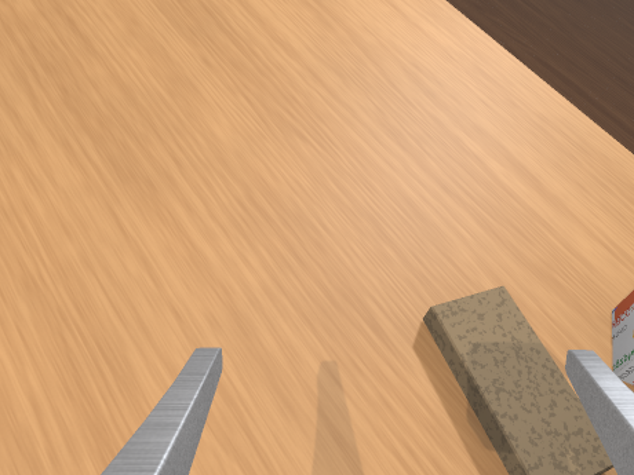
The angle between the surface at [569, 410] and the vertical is 90 deg.
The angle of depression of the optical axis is 50 deg.
